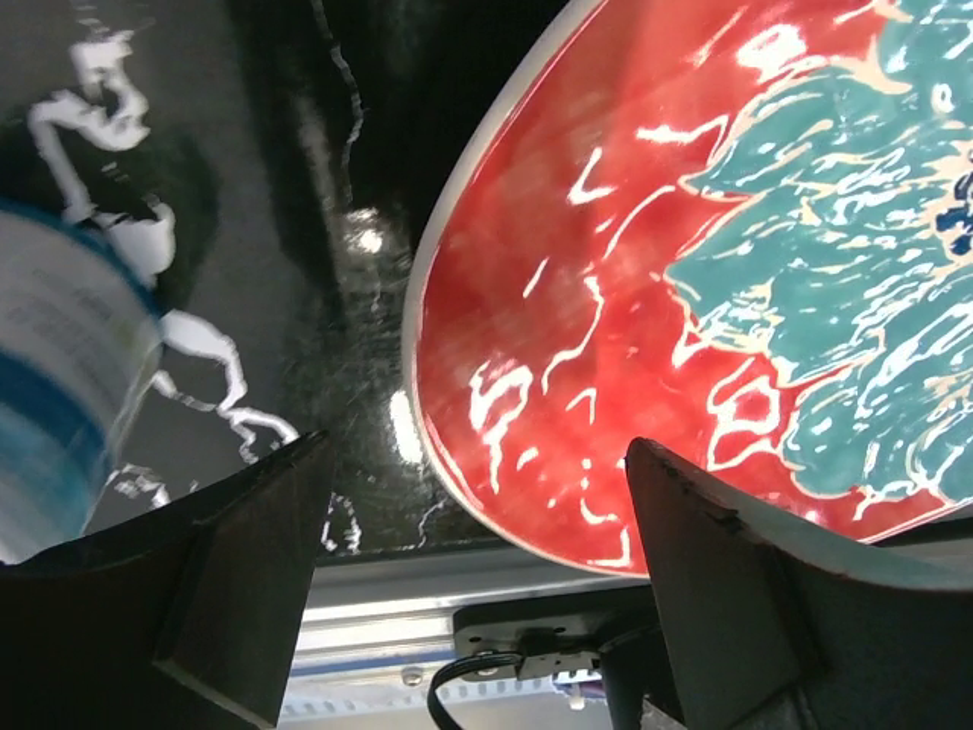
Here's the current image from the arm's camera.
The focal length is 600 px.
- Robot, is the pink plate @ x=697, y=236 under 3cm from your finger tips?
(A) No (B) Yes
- (A) No
